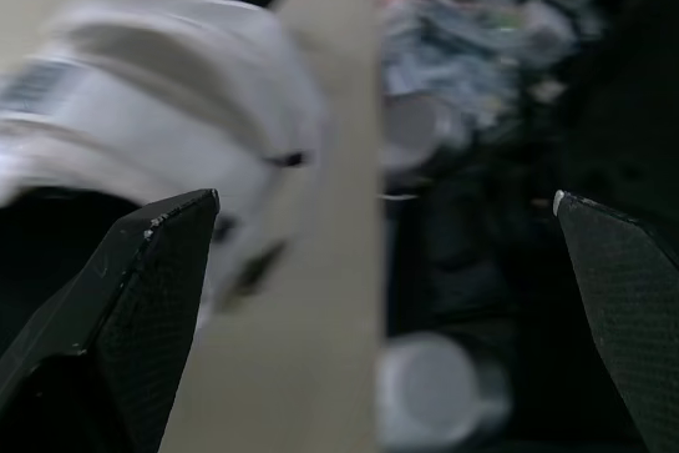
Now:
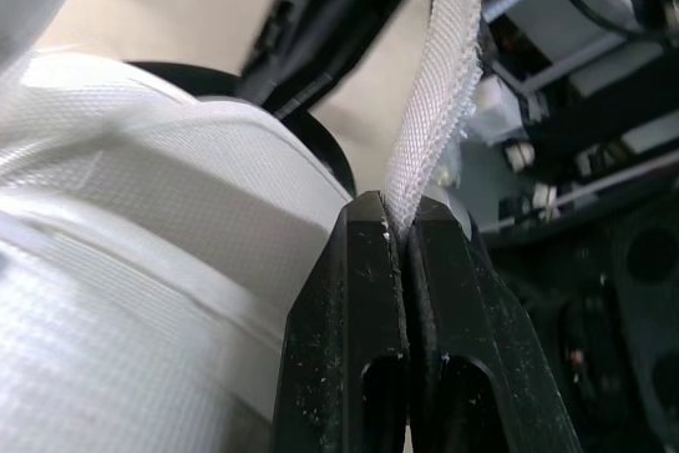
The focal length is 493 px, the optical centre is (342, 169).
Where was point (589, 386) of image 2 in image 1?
[550, 220]
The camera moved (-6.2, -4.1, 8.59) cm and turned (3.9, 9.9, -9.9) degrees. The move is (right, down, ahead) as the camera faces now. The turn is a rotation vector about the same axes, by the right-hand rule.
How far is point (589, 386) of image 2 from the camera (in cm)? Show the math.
In image 1: (550, 220)
Lens distortion: small
Corrected for the turn = (550, 220) rotated by (-3.9, -9.9, 9.9) degrees = (444, 277)
Disparity in x = 444 - 589 = -145 px
Pixels from centre = 444 - 342 = 102 px
Depth = (focal length · move right - pixels from centre · move ahead) / disparity = (493 · (-6.2) - 102 · 8.59) / (-145) = (-3056.6 - 876.18) / (-145) = -3932.78 / (-145) = 27.1 cm
